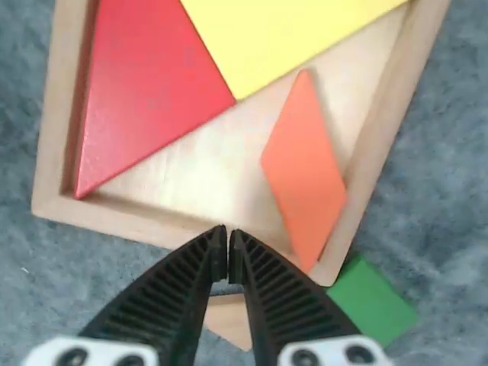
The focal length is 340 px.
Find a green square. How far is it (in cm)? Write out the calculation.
Position in the image: (371, 300)
Opposite edges: (341, 271), (401, 334)
Apparent span = √((401 − 341)² + (334 − 271)²) = 87 px
Real span ≈ 3.7 cm
Depth = focal length × real span / apparent span = 340 × 3.7 / 87 = 14.5 cm
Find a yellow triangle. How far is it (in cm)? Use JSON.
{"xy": [290, 31], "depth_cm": 11.2}
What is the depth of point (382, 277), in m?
0.142
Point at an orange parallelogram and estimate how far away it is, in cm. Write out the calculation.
Position in the image: (305, 171)
Opposite edges: (269, 182), (337, 162)
Apparent span = √((337 − 269)² + (182 − 162)²) = 71 px
Real span ≈ 2.6 cm
Depth = focal length × real span / apparent span = 340 × 2.6 / 71 = 12.5 cm
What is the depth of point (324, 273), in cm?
13.8
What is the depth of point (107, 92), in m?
0.119
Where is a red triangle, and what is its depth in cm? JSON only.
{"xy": [146, 85], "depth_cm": 11.8}
